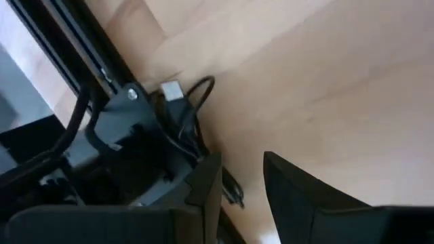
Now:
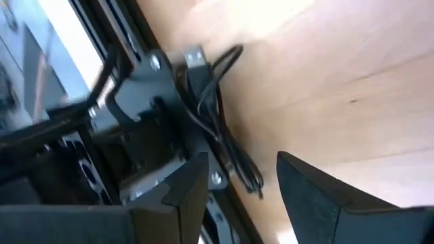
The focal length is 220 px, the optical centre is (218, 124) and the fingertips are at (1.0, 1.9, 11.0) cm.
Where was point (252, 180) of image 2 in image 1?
[233, 193]
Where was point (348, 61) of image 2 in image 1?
[304, 87]
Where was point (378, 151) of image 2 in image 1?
[331, 159]
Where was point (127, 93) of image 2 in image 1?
[105, 124]
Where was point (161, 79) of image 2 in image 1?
[139, 109]
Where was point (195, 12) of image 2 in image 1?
[167, 46]
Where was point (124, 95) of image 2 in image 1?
[102, 126]
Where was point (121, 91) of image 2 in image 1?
[99, 122]
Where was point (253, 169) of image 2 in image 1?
[233, 182]
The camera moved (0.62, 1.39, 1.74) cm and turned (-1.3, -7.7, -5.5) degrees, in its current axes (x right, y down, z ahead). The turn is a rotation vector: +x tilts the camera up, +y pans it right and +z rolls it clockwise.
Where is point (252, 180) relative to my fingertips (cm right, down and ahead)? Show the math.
In image 1: (233, 193)
Lens distortion: small
Without the rotation = (233, 193) rotated by (1.3, 7.7, 5.5) degrees = (256, 191)
Parallax in y = 191 − 180 = 11 px
Pixels from centre = 191 − 124 = 67 px
Depth = (focal length × move down − pixels from centre × move ahead) / parallax = (220 × 1.39 − 67 × 1.74) / 11 = (305.8 − 116.58) / 11 = 189.22 / 11 = 17.2 cm
Right of the camera = (x − centre x) × depth / focal length = (252 − 218) × 17.2 / 220 = 2.7 cm
Down from the camera = (y − centre y) × depth / focal length = (180 − 124) × 17.2 / 220 = 4.4 cm
From the fingertips = (right, down, depth) − fingertips = (2.7, 4.4, 17.2) − (1.0, 1.9, 11.0) = (1.7, 2.5, 6.2) cm
Would the fingertips close on that exact spot? no
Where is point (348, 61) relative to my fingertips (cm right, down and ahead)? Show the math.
In image 1: (304, 87)
Lens distortion: small
Without the rotation = (304, 87) rotated by (1.3, 7.7, 5.5) degrees = (344, 90)
Parallax in y = 90 − 61 = 29 px
Pixels from centre = 90 − 124 = -34 px
Depth = (focal length × move down − pixels from centre × move ahead) / parallax = (220 × 1.39 − (-34) × 1.74) / 29 = (305.8 − (-59.16)) / 29 = 364.96 / 29 = 12.6 cm
Right of the camera = (x − centre x) × depth / focal length = (348 − 218) × 12.6 / 220 = 7.4 cm
Down from the camera = (y − centre y) × depth / focal length = (61 − 124) × 12.6 / 220 = -3.6 cm
From the fingertips = (right, down, depth) − fingertips = (7.4, -3.6, 12.6) − (1.0, 1.9, 11.0) = (6.4, -5.5, 1.6) cm
Would the fingertips close on that exact spot? no
